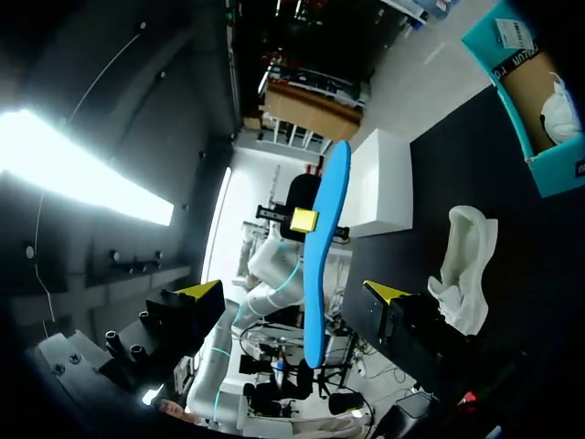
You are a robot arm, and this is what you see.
Could you estimate how far the spot at (408, 132) is from the camera in m? Digits only. 1.66
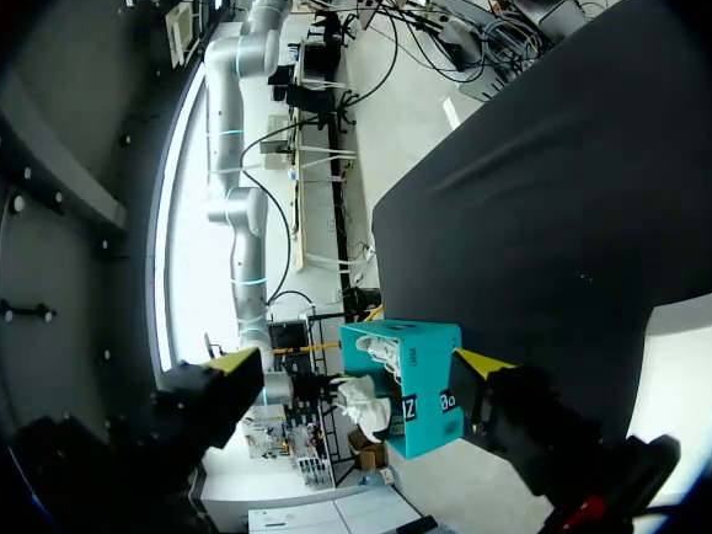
Could you estimate how far the spot at (385, 158) is from the camera in m? Digits only. 2.33
